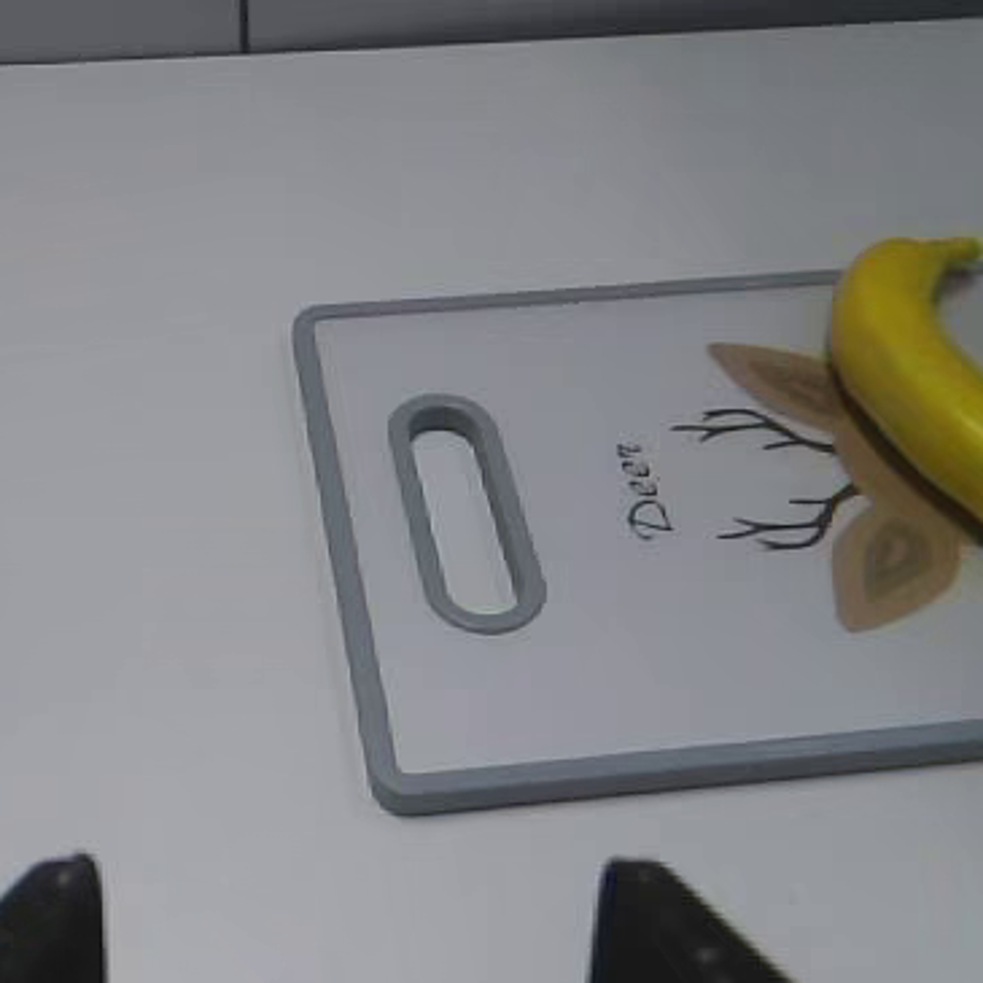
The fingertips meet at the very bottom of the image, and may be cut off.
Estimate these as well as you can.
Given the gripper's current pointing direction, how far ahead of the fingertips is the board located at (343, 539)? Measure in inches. 12.6 in along the approach axis.
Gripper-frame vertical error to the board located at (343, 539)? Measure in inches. The gripper should go 2.4 in down.
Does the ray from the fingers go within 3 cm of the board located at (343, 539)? no
